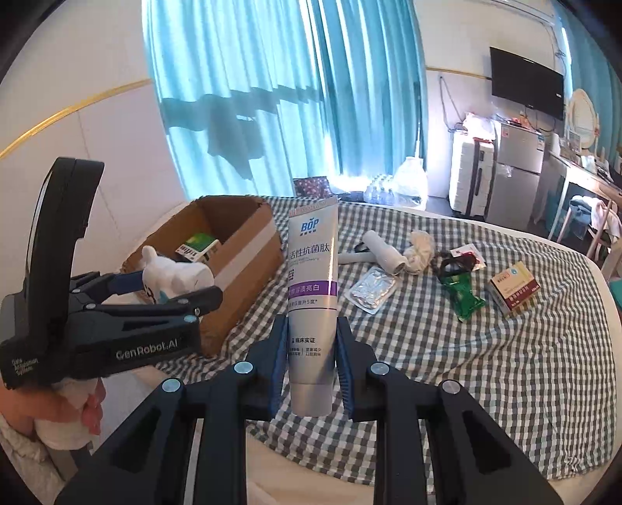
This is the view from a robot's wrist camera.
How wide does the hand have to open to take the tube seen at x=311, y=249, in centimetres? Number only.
2.4
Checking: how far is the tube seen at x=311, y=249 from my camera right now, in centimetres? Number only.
12.1
